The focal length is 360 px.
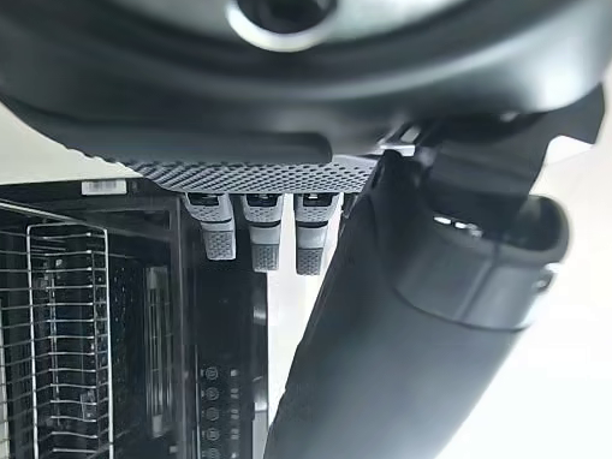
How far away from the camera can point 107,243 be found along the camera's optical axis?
1.494 feet

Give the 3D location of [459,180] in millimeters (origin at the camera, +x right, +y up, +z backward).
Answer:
(25, 8, -60)

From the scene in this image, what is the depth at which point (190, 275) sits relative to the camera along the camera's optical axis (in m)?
0.437

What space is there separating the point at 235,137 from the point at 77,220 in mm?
458

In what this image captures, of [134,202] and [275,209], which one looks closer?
[275,209]

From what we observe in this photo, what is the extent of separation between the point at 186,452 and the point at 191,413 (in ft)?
0.162

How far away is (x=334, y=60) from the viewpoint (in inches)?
2.06

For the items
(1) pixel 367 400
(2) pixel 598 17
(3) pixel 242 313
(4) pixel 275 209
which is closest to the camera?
(2) pixel 598 17

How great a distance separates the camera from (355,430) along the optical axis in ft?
0.249

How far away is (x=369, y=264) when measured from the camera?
6.8cm

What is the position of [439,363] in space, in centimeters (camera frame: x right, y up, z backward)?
(2.5, -2.5, -6.7)

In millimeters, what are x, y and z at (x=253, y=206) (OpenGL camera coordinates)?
(-23, 10, -160)

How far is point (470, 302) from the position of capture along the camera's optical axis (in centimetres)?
6.1

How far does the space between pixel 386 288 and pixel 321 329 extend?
0.063 feet

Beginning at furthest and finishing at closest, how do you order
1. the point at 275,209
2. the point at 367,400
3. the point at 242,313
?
the point at 242,313, the point at 275,209, the point at 367,400

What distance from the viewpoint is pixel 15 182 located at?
46.4cm

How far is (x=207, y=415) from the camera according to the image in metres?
0.427

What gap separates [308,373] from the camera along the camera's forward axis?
80 millimetres

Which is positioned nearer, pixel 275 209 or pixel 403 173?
pixel 403 173

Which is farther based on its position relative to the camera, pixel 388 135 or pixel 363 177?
pixel 363 177

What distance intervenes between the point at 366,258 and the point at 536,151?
0.103 ft

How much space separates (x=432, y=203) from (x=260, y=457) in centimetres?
46.1

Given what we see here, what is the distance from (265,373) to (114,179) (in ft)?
0.990
